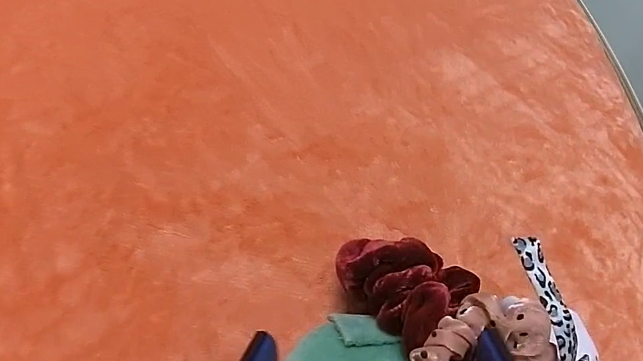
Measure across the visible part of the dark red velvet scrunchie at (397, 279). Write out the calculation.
Real span ≈ 3.4 cm
Edges: (375, 319), (426, 244)
Span in the image = √((426 − 375)² + (319 − 244)²) = 91 px
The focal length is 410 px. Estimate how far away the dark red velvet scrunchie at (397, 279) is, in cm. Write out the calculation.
Distance from the camera = focal length × real span ÷ span in the image = 410 × 3.4 ÷ 91 = 15.3 cm
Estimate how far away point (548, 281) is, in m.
0.144
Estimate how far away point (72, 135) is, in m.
0.182
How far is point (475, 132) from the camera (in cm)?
26.4
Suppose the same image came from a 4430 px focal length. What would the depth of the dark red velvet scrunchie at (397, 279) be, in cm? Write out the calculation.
Distance from the camera = focal length × real span ÷ span in the image = 4430 × 3.4 ÷ 91 = 165.5 cm
